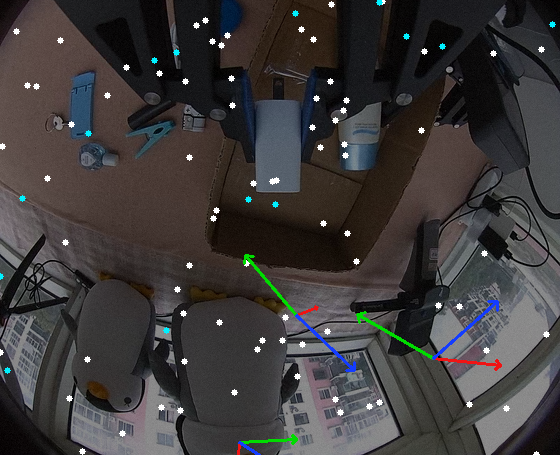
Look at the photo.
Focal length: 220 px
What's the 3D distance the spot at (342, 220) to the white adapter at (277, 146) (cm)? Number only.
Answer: 17.5
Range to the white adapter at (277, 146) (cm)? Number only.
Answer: 10.6
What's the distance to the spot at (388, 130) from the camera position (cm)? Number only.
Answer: 20.2
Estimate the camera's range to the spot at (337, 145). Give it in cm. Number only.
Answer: 21.4
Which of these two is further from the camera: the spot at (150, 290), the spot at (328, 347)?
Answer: spot at (328, 347)
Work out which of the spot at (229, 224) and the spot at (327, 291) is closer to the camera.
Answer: spot at (229, 224)
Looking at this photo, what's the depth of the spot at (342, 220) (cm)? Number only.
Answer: 25.7
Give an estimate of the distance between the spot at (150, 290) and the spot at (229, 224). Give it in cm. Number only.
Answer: 19.6
